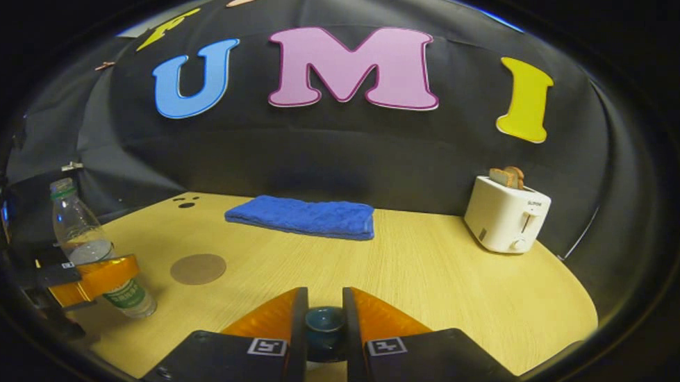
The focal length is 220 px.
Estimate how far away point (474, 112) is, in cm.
38.3
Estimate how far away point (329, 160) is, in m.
0.539
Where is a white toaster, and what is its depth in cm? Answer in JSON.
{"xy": [507, 215], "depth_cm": 32.0}
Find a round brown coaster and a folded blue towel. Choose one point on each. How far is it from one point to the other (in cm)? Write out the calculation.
Round brown coaster: pixel (198, 269), depth ≈ 30.7 cm
Folded blue towel: pixel (300, 217), depth ≈ 48.9 cm
Difference in the image plane ≈ 17.6 cm
Depth difference = 48.9 - 30.7 = 18.2 cm
Distance = √(difference in the image plane² + depth difference²) = √(17.6² + 18.2²) = 25.3 cm
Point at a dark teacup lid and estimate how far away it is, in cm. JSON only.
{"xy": [324, 320], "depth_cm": 10.6}
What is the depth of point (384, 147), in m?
0.493
